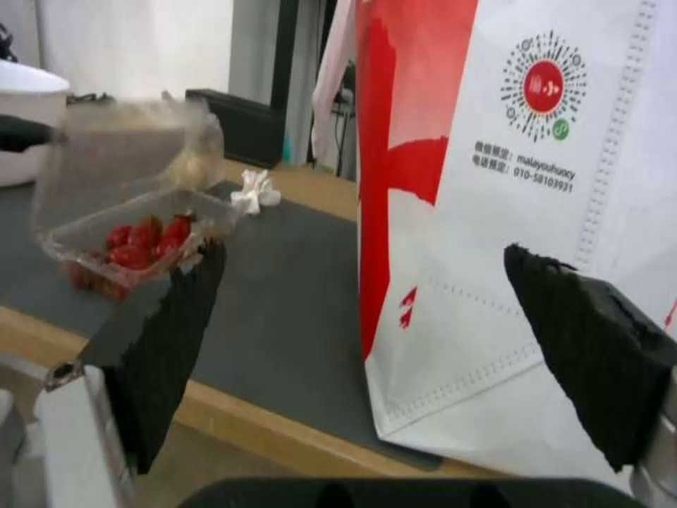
Question: Give the depth of the spot at pixel (178, 376) relative to the camera.
Answer: 8.7 cm

Question: What's the range from the camera to the spot at pixel (501, 169)?
Answer: 19.4 cm

Question: What's the depth of the spot at pixel (660, 137) in this frame?
Answer: 18.1 cm

Question: Calculate the distance from the spot at pixel (178, 376) to the spot at pixel (501, 169).
Answer: 18.1 cm

Question: Is the spot at pixel (79, 68) farther from the camera than the spot at pixel (163, 234)? (yes/no)
Answer: yes

Question: What's the z-distance of the spot at pixel (178, 243) from the camera?
Answer: 35.0 cm

Question: Say the depth of the spot at pixel (278, 96).
Answer: 93.9 cm

Question: Give me the direct distance from the spot at pixel (178, 243) to the spot at pixel (278, 96).
Answer: 66.8 cm

